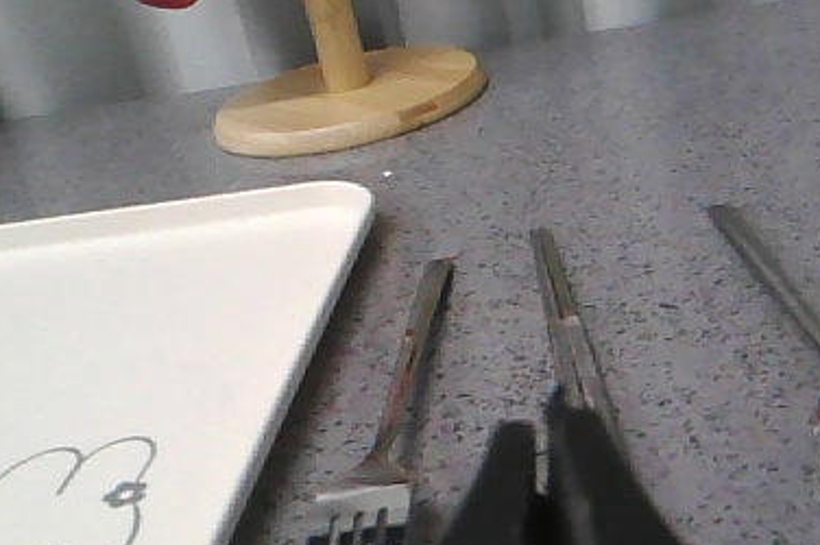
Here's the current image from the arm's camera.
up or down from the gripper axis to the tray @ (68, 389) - down
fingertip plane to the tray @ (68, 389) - 20.8 centimeters
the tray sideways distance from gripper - 15.4 centimeters left
